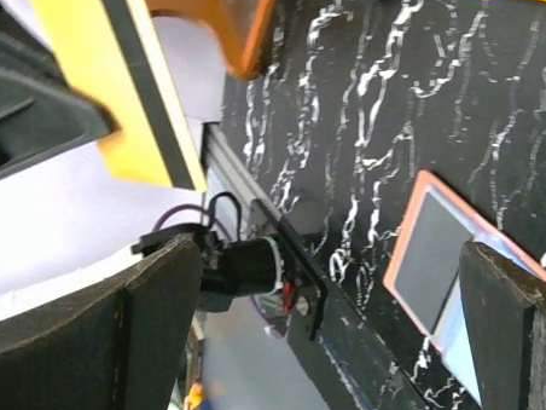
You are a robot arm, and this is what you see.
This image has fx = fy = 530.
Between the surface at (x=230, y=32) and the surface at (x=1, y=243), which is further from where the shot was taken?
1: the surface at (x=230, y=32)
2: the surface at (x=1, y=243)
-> 2
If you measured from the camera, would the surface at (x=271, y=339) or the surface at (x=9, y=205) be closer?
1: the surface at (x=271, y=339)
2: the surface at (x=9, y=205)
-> 1
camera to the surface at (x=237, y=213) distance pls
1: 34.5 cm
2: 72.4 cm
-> 2
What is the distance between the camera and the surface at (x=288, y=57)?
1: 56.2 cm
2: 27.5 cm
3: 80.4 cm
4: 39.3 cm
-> 1
